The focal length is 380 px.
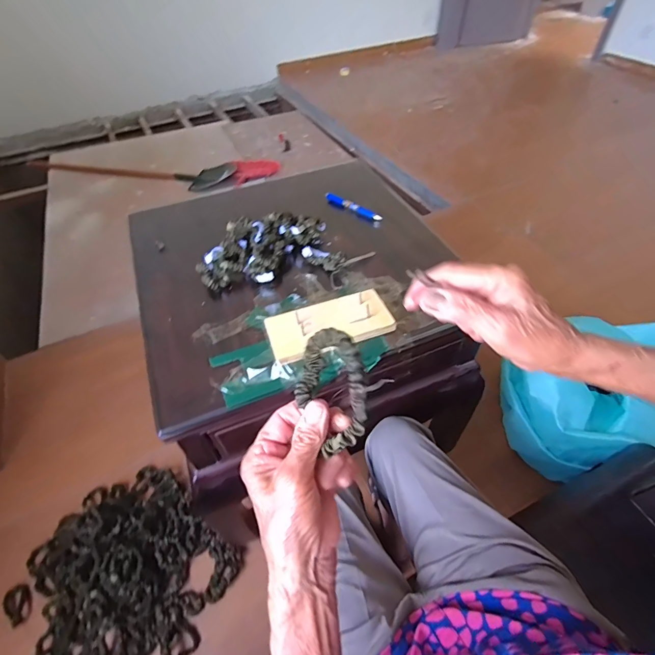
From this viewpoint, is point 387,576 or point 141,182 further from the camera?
point 141,182

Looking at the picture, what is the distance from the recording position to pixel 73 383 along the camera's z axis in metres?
1.343

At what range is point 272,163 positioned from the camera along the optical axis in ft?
7.454

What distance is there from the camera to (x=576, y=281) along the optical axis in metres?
1.786

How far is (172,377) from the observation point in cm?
53.7

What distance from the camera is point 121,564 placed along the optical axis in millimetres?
859

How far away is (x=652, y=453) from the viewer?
795 millimetres

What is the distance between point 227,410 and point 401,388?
314 millimetres

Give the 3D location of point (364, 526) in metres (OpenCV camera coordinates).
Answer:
(0.053, 0.283, 0.535)

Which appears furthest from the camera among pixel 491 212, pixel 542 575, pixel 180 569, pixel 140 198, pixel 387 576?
pixel 140 198

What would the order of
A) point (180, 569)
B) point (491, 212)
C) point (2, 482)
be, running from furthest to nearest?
1. point (491, 212)
2. point (2, 482)
3. point (180, 569)

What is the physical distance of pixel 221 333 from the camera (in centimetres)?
58.8

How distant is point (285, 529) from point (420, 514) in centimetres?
38.5

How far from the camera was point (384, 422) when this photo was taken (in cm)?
64.1

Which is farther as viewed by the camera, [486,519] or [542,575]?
[486,519]

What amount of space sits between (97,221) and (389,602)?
229.7cm

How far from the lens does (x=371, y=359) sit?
0.564m

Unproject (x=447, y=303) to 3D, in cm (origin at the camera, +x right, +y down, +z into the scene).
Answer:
(8.5, -1.7, 26.7)

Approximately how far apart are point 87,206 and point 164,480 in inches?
73.27

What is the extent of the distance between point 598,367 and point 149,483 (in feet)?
3.736

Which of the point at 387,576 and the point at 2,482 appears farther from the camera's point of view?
the point at 2,482

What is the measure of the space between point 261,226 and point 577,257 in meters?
1.675

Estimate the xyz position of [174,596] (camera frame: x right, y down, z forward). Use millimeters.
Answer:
(-358, 629, 882)
